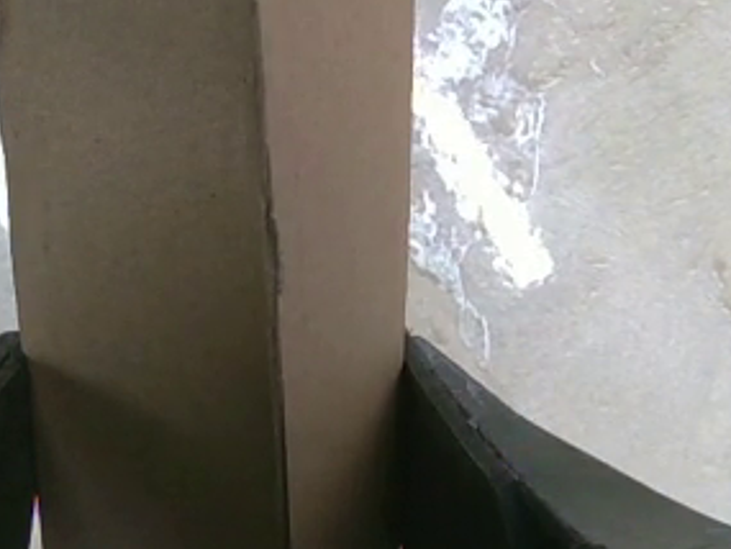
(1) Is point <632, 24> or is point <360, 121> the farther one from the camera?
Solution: point <632, 24>
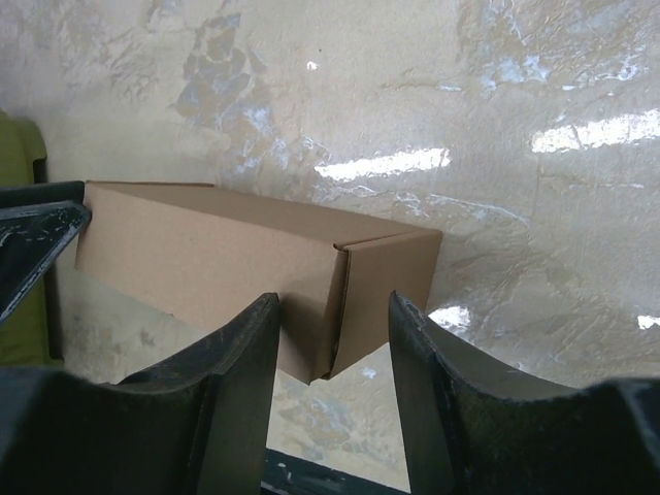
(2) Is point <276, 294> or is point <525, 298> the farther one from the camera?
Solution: point <525, 298>
